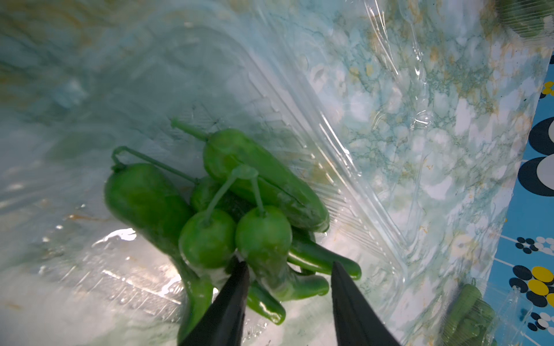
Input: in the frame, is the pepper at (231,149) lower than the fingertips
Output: no
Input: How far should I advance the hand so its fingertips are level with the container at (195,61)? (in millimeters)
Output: 45mm
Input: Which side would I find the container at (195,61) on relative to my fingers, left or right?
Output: left
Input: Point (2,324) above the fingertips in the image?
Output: no
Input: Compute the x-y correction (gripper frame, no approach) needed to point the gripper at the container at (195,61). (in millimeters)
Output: left: 45mm, up: 87mm
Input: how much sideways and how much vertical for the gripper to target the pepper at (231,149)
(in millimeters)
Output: left: 23mm, up: 56mm
